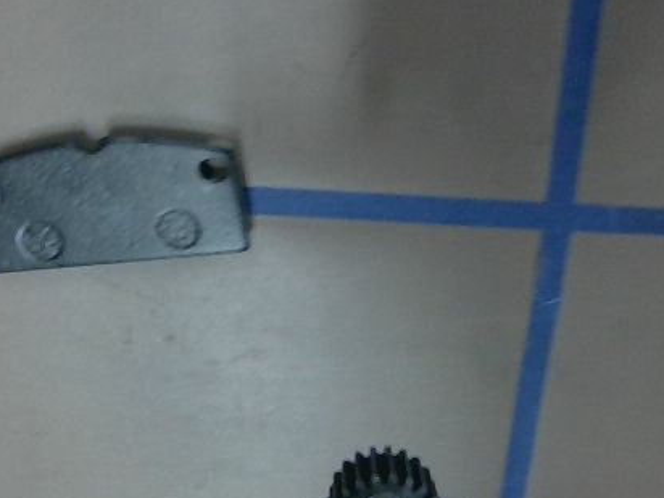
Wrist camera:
pixel (634, 221) → pixel (174, 2) length (centimeters):
16.5
depth reading for pixel (12, 24) (centimeters):
22.7
d(pixel (608, 310), pixel (613, 161)) (centimeters):
5.4
